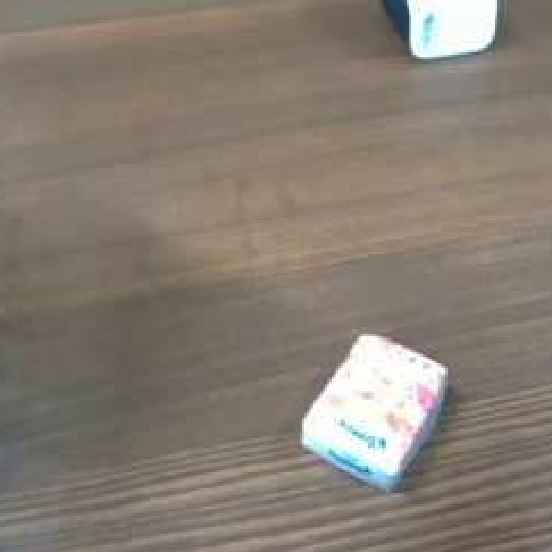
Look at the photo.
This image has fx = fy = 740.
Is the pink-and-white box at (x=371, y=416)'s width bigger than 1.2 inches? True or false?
True.
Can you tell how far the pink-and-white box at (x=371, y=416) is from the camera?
Measured from the camera, the pink-and-white box at (x=371, y=416) is 39.7 centimeters away.
